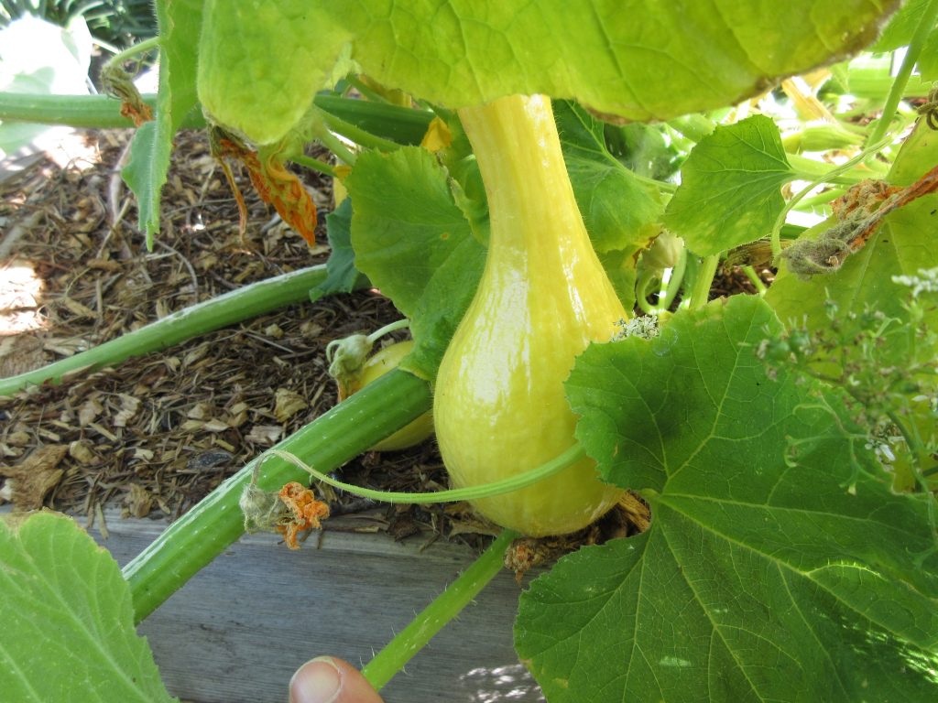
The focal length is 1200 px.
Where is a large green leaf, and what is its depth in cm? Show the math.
Position in the image: (414, 245)
Endpoints: (387, 154), (434, 375)
Span in the image = √((434 − 387)² + (375 − 154)²) = 226 px
True span ≈ 11.0 cm
Distance from the camera = focal length × true span ÷ span in the image = 1200 × 11.0 ÷ 226 = 58.4 cm
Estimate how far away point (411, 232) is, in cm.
59.0
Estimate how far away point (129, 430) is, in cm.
69.5
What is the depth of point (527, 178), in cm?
48.3
